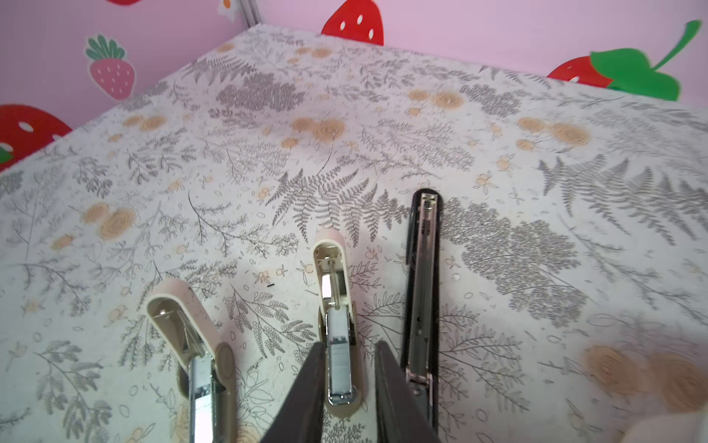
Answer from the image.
the small cream stapler near (178, 316) lateral side relative to the gripper: left
the small cream stapler near (178, 316) offset from the gripper tips along pointing direction: 5.4 centimeters
